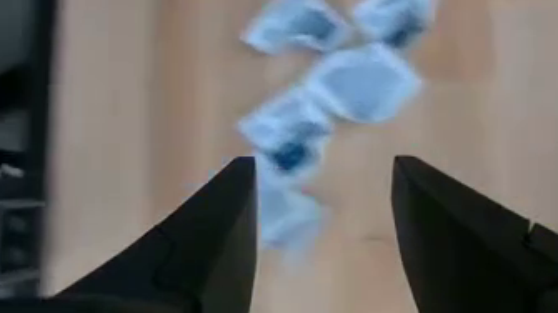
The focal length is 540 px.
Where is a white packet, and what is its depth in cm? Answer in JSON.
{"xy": [363, 82], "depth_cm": 31.9}
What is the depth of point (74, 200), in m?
0.341
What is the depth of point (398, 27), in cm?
32.2
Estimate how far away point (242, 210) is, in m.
0.084
